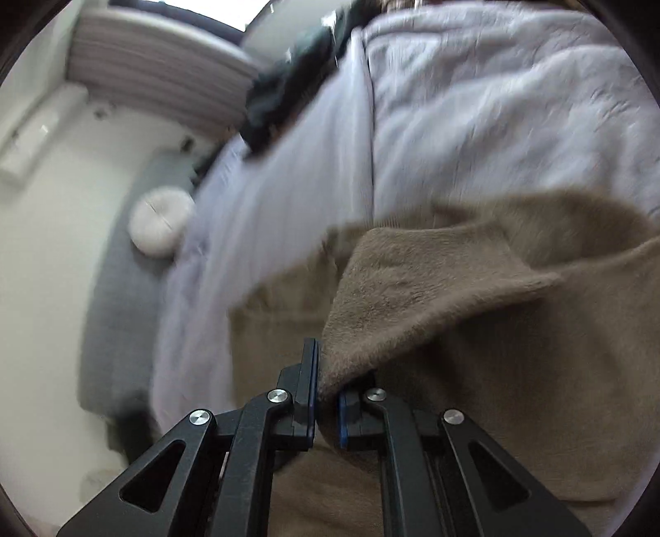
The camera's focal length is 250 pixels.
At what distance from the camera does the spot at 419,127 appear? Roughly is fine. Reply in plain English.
Somewhere near 21cm.
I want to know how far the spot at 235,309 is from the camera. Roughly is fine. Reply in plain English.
Depth: 36cm.
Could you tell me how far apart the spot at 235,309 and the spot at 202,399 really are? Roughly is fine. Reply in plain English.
It comes to 25cm.
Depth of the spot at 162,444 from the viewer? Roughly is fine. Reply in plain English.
The camera is 5cm from the spot at 162,444.
